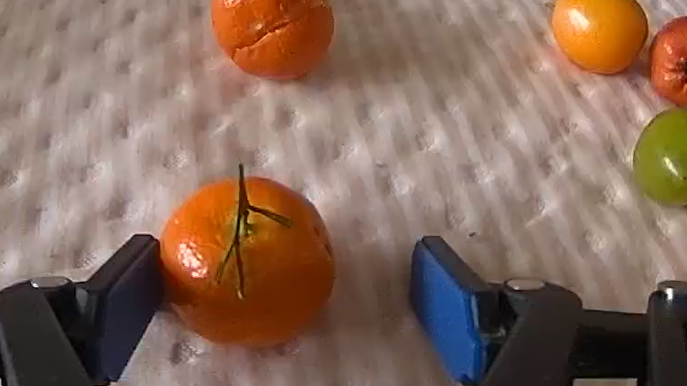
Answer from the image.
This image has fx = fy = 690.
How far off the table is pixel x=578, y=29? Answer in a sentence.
Its height is 0.016 m.
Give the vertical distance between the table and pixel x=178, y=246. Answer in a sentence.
It's 0.026 m up.
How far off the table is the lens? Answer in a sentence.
It's 0.146 m up.
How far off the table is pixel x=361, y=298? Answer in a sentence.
It's 0.000 m up.
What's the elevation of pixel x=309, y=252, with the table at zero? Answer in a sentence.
Its height is 0.024 m.
